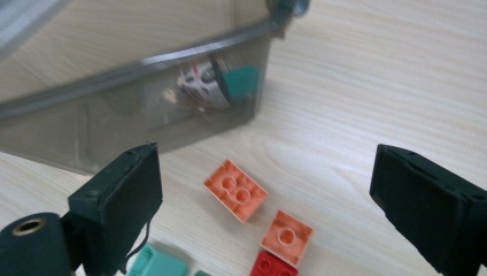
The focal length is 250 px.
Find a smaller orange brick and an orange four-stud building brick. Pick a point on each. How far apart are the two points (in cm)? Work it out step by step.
Smaller orange brick: pixel (287, 237), depth ≈ 19.0 cm
Orange four-stud building brick: pixel (236, 190), depth ≈ 21.2 cm
Difference across the image ≈ 5.1 cm
Depth difference = 21.2 - 19.0 = 2.2 cm
Straight-line distance = sqrt(difference across the image^2 + depth difference^2) = sqrt(5.1^2 + 2.2^2) = 5.6 cm
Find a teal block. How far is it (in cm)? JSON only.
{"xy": [241, 81], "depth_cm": 18.9}
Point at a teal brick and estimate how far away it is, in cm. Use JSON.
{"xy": [160, 263], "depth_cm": 18.3}
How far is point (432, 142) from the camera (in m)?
0.238
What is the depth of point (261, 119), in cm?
26.1
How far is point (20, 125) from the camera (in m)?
0.142
